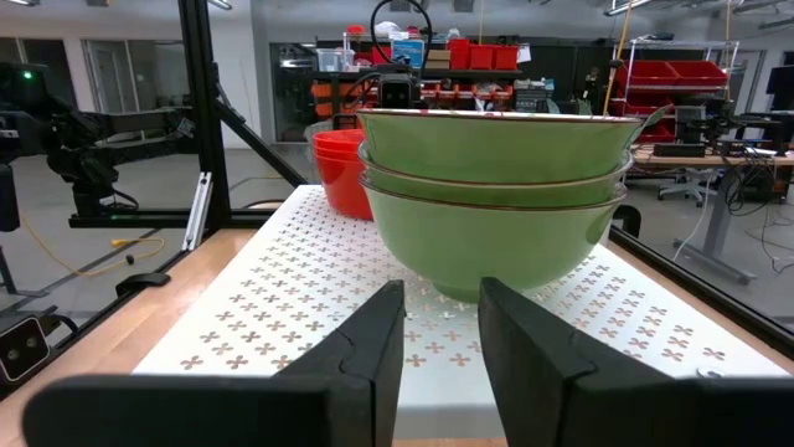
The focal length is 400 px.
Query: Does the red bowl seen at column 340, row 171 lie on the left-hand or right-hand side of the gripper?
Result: Left.
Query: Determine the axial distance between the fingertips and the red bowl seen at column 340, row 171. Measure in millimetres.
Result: 202mm.
